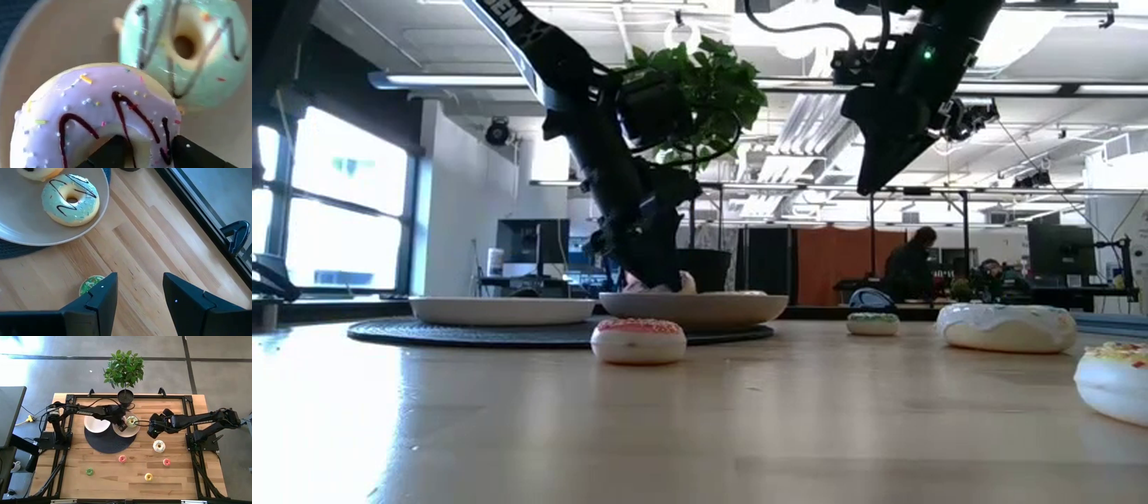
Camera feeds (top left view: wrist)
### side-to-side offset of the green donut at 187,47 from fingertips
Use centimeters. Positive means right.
+2.4

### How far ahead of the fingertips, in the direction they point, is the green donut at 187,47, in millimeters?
41

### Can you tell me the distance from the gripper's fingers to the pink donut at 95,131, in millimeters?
34

